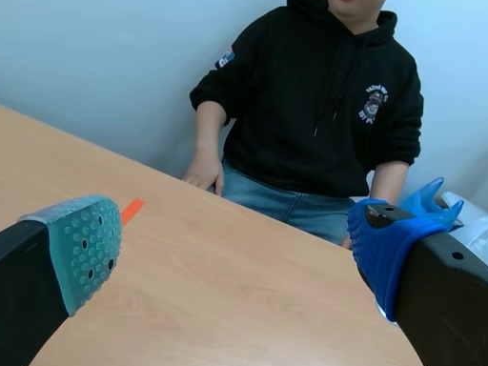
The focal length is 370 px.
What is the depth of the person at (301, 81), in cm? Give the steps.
Real span ≈ 51.7 cm
Edges: (228, 51), (419, 130)
Span in the image = √((419 - 228)² + (130 - 51)²) = 207 px
Distance from the camera = focal length × real span / span in the image = 370 × 51.7 / 207 = 92.4 cm
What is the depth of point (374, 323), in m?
0.574
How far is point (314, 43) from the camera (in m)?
0.845
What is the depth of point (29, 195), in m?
0.562
